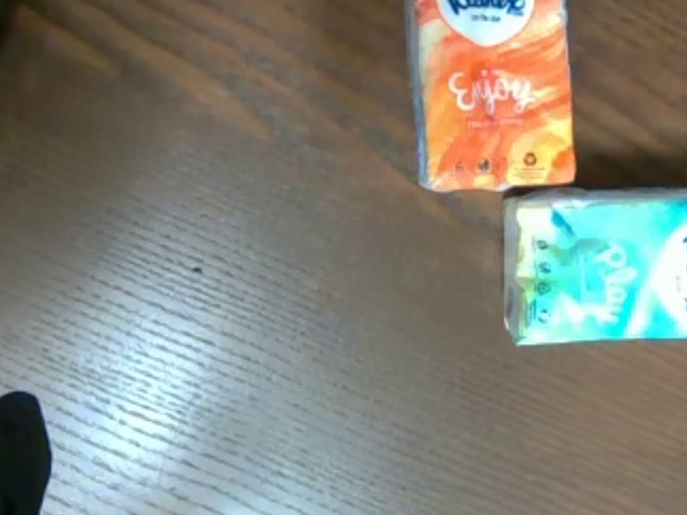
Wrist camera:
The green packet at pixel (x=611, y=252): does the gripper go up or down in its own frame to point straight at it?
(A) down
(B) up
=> (A)
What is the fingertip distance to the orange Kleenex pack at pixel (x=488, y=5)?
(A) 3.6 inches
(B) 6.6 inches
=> (B)
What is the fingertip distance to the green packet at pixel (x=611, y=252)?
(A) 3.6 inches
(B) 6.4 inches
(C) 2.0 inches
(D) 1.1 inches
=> (B)
